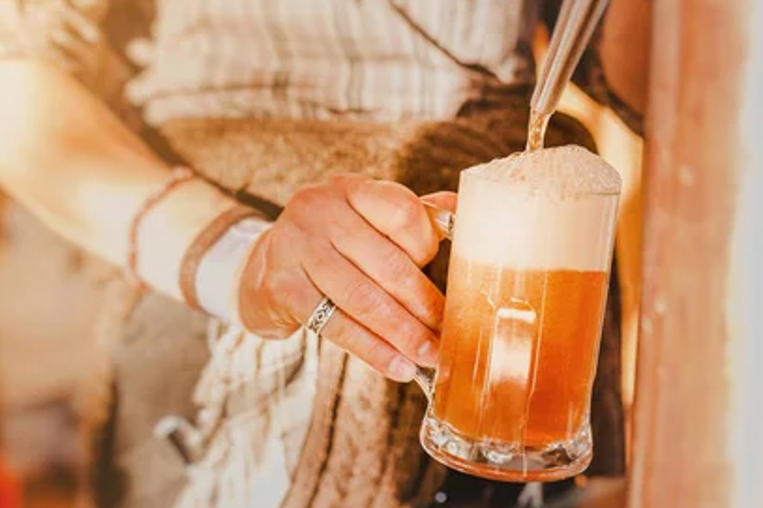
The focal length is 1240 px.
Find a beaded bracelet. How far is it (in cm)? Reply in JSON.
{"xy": [143, 214], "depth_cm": 62.3}
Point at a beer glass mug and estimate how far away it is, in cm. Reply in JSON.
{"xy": [522, 325], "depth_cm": 52.1}
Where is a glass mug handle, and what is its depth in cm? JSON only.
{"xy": [447, 233], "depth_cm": 57.9}
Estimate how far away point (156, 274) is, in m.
0.629
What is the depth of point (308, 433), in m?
0.664
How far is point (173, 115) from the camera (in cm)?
63.7
